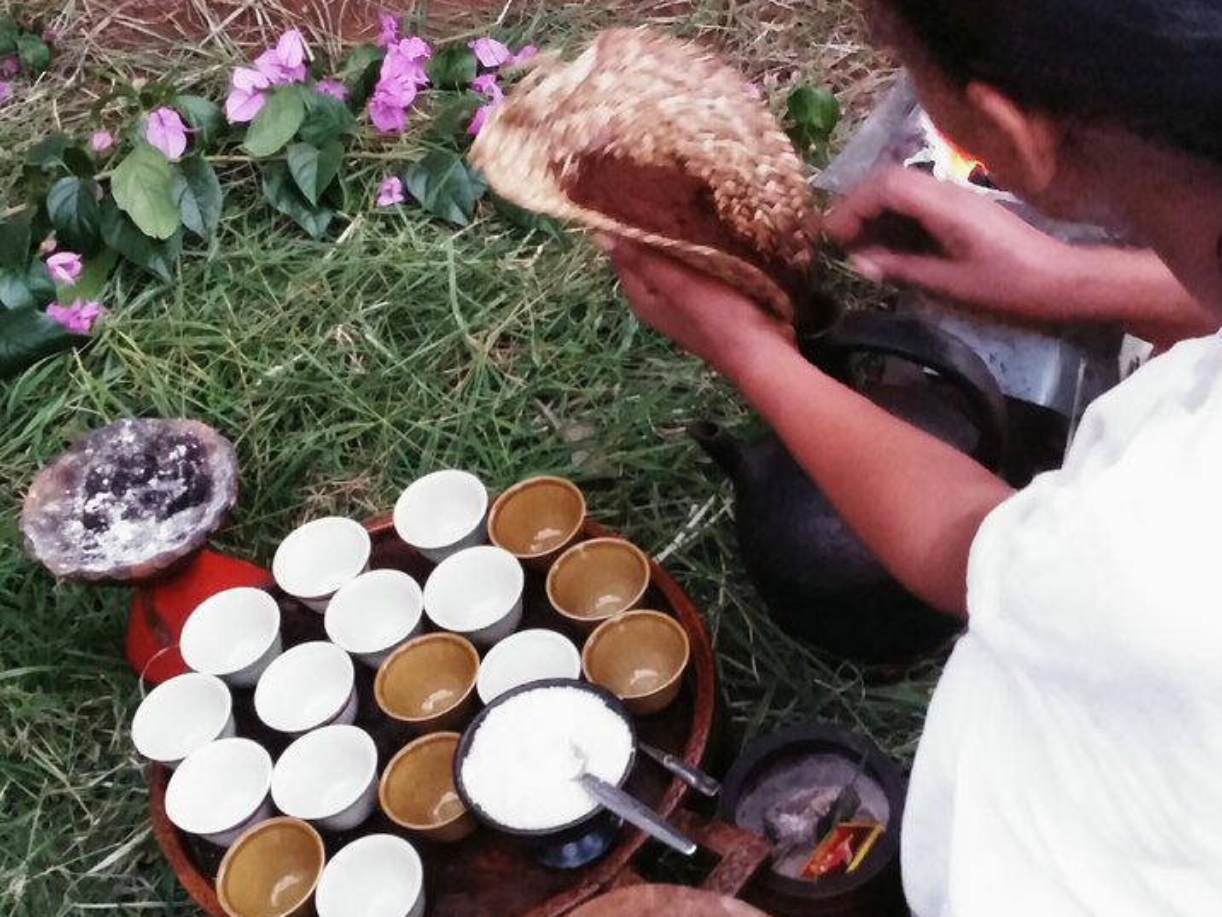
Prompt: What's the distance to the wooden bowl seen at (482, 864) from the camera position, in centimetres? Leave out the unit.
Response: 144.0

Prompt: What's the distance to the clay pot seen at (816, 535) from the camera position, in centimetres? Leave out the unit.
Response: 150.1

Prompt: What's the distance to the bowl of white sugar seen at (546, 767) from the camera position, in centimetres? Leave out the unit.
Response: 142.9

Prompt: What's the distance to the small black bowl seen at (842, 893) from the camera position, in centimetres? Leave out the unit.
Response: 142.6

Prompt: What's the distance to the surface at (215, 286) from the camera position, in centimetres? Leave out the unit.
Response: 196.1

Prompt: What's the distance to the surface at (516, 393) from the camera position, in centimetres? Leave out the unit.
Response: 183.3

